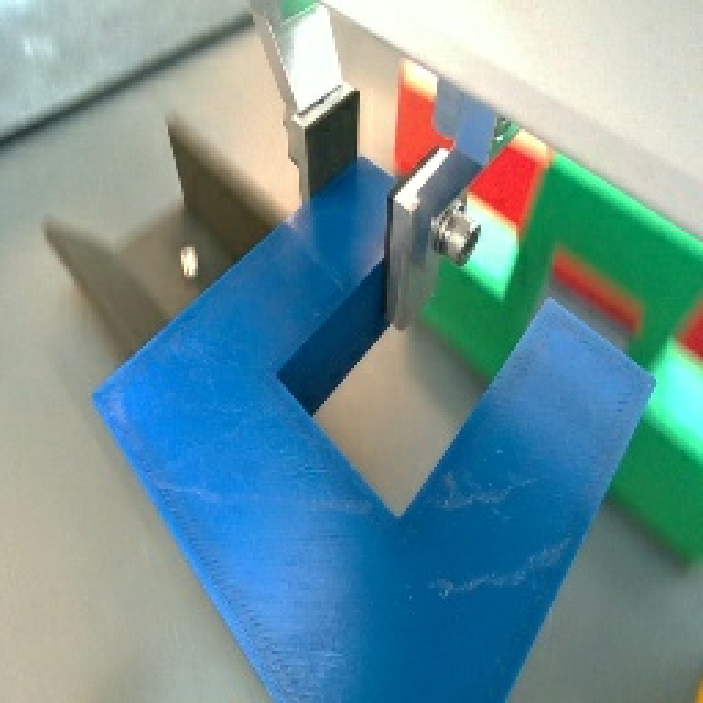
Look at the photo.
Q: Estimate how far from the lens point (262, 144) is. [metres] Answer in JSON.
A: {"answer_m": 0.327}
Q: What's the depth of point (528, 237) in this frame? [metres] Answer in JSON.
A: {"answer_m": 0.174}
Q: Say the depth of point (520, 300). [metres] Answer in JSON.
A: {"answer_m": 0.191}
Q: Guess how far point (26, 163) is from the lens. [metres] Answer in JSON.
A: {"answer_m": 0.314}
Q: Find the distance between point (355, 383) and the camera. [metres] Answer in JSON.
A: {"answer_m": 0.224}
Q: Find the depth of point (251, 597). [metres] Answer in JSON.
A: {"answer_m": 0.082}
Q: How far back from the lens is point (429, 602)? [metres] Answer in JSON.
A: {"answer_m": 0.081}
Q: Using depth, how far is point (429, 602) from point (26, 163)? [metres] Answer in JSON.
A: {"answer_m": 0.370}
